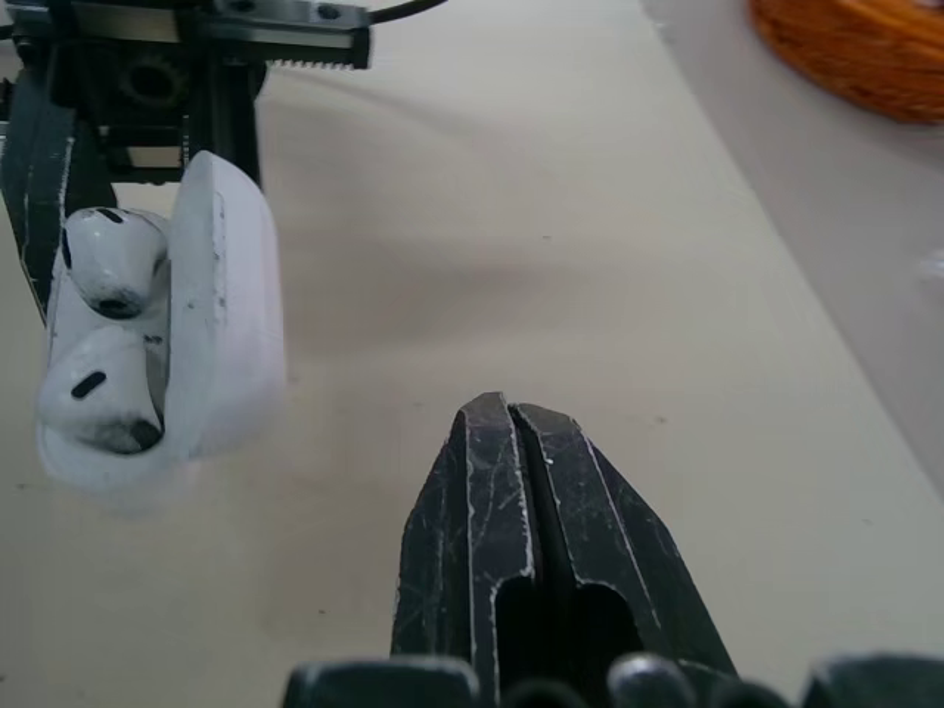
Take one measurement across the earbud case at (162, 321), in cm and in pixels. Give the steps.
Physical span ≈ 3.7 cm
Edges: (48, 328), (281, 314)
Span in pixels = √((281 − 48)² + (328 − 314)²) = 233 px
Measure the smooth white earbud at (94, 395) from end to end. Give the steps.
Physical span ≈ 1.7 cm
Edges: (83, 340), (106, 450)
Span in pixels = √((106 − 83)² + (450 − 340)²) = 112 px
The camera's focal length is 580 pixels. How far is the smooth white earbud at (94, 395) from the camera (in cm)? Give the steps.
Depth = focal length × physical span / span in pixels = 580 × 1.7 / 112 = 8.8 cm
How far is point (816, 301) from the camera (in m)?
0.267
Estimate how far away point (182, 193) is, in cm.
9.3
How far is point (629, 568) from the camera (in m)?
0.061
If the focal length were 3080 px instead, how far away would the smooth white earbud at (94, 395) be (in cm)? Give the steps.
Depth = focal length × physical span / span in pixels = 3080 × 1.7 / 112 = 46.8 cm
